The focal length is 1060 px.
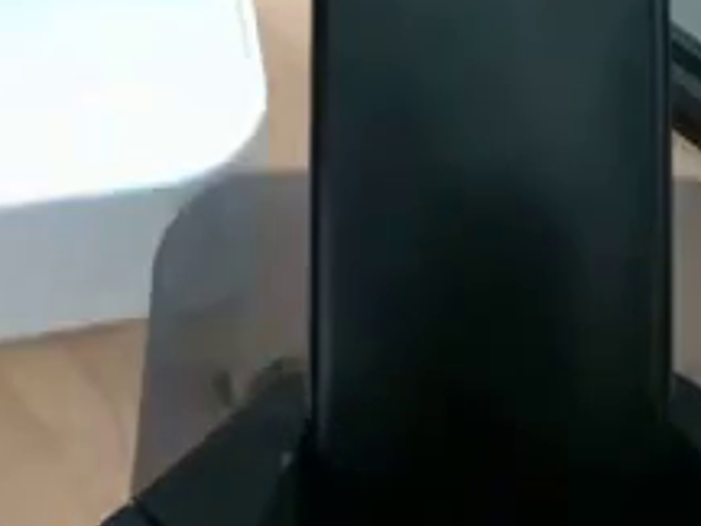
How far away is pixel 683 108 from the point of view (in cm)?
33.1

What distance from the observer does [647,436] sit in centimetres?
8.5

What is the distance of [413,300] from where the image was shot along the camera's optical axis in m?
0.086

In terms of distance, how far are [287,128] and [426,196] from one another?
0.254 metres

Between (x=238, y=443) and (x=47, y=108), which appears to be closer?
(x=238, y=443)

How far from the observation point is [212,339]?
22.5 cm

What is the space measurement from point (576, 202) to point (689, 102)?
0.263 metres

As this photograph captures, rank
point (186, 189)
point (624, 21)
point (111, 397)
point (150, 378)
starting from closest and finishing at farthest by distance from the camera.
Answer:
point (624, 21) → point (150, 378) → point (186, 189) → point (111, 397)

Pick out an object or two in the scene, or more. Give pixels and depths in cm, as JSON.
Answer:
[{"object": "black stapler", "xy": [494, 131], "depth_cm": 8.5}]

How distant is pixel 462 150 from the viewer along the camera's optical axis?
0.279 ft

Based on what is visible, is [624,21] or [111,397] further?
[111,397]

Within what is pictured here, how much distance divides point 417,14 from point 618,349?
0.103 feet

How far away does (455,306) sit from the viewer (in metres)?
0.085

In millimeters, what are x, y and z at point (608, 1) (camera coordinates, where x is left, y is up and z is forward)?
(-21, 21, 84)

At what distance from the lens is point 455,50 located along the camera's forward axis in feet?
0.278

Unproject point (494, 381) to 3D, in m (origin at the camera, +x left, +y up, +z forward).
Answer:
(-0.012, -0.009, 0.085)

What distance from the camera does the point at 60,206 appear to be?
0.235 meters

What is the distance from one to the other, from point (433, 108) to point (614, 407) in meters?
0.028
